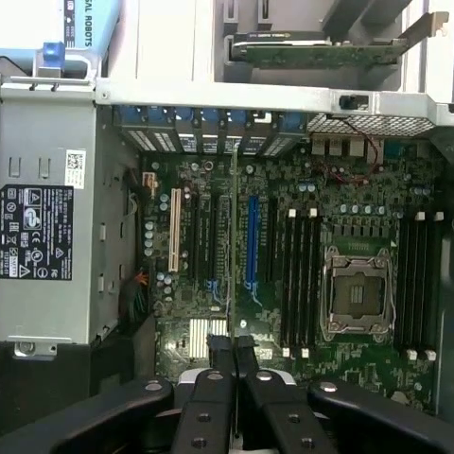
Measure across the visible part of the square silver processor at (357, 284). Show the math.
True size ~ 8.3 cm
Edge pixels: (356, 333), (358, 256)
Apparent size = sqrt((358 - 356)**2 + (333 - 256)**2) = 77 px
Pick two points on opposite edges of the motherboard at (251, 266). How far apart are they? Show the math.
True size ~ 31.5 cm
Edge pixels: (142, 262), (434, 275)
Apparent size = sqrt((434 - 142)**2 + (275 - 262)**2) = 292 px
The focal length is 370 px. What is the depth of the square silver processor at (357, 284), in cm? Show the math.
Depth = focal length * true size / apparent size = 370 * 8.3 / 77 = 39.9 cm
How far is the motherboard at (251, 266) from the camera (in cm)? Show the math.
Depth = focal length * true size / apparent size = 370 * 31.5 / 292 = 39.9 cm
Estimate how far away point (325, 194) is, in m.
0.40
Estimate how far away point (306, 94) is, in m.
0.25
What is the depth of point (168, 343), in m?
0.40
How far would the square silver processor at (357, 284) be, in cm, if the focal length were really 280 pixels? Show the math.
Depth = focal length * true size / apparent size = 280 * 8.3 / 77 = 30.2 cm
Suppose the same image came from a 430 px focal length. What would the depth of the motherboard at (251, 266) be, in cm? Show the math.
Depth = focal length * true size / apparent size = 430 * 31.5 / 292 = 46.4 cm
